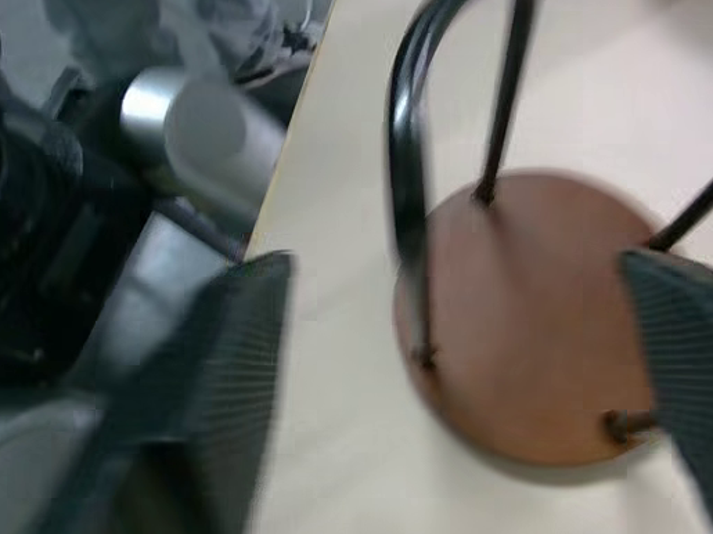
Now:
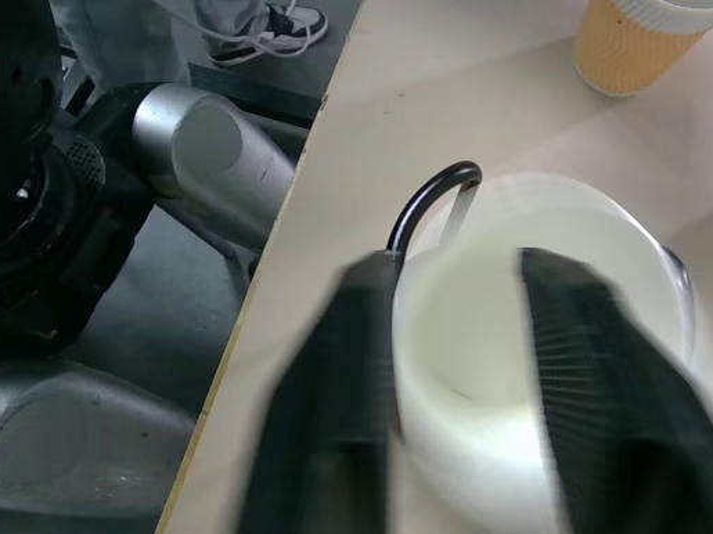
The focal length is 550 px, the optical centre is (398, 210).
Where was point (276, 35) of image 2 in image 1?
[292, 52]
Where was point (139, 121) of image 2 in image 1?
[126, 108]
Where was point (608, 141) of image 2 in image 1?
[687, 31]
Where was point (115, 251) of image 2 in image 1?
[106, 254]
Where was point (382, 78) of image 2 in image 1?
out of view
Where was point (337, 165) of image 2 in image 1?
[340, 95]
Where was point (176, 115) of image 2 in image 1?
[167, 95]
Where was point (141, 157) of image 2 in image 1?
[132, 149]
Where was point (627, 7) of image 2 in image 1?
out of view
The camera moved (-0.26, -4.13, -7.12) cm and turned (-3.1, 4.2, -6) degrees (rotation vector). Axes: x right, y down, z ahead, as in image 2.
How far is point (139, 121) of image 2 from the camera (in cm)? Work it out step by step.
Same point in image 1: (126, 108)
Lens distortion: small
Without the rotation = (126, 108) rotated by (3.1, -4.2, 6) degrees = (84, 40)
Parallax in y = 40 - 121 = -81 px
Pixels from centre = 40 - 210 = -170 px
Depth = (focal length × move down - pixels from centre × move ahead) / parallax = (550 × (-4.13) - (-170) × (-7.12)) / (-81) = (-2271.5 - 1210.4) / (-81) = -3481.9 / (-81) = 43.0 cm
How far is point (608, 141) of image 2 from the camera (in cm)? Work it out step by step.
Same point in image 1: (687, 31)
Lens distortion: small
Without the rotation = (687, 31) rotated by (3.1, -4.2, 6) degrees = (660, 33)
Parallax in y = 33 - 141 = -108 px
Pixels from centre = 33 - 210 = -177 px
Depth = (focal length × move down - pixels from centre × move ahead) / parallax = (550 × (-4.13) - (-177) × (-7.12)) / (-108) = (-2271.5 - 1260.24) / (-108) = -3531.74 / (-108) = 32.7 cm
